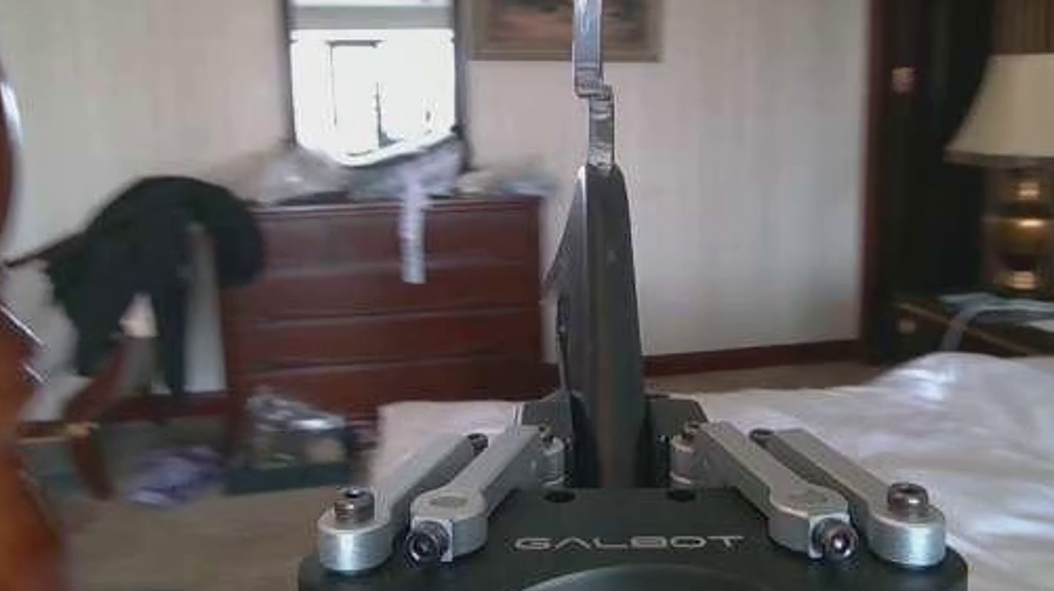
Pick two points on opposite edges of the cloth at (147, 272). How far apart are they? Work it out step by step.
True size ≈ 69.9 cm
Opposite edges: (82, 374), (205, 183)
Apparent size = √((205 − 82)² + (374 − 183)²) = 227 px
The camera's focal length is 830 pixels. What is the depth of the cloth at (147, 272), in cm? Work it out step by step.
Distance = focal length × true size / apparent size = 830 × 69.9 / 227 = 255.6 cm
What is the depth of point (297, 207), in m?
2.905
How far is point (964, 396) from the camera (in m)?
1.671
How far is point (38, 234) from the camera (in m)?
3.188
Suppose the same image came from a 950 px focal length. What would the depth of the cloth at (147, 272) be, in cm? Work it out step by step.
Distance = focal length × true size / apparent size = 950 × 69.9 / 227 = 292.5 cm
